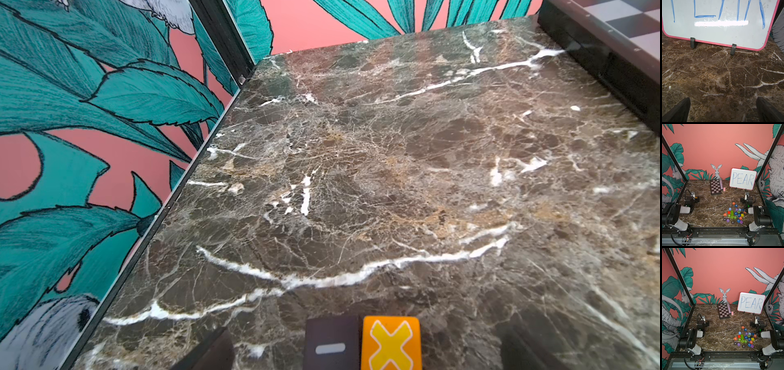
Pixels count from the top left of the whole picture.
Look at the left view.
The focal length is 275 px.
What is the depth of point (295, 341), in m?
0.160
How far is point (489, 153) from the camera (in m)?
0.217
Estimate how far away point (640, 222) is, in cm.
16.3
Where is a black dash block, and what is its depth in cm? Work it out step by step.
Location: (330, 350)
Edges: (303, 350), (360, 351)
Apparent size = sqrt((360 - 303)^2 + (351 - 350)^2) = 57 px
Actual size ≈ 3.0 cm
Distance from the camera = focal length * actual size / apparent size = 275 * 3.0 / 57 = 14.5 cm
